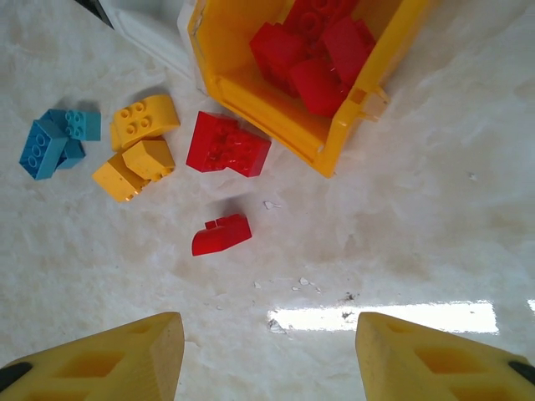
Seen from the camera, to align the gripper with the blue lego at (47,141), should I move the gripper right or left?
left
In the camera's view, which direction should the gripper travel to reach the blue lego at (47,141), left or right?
left
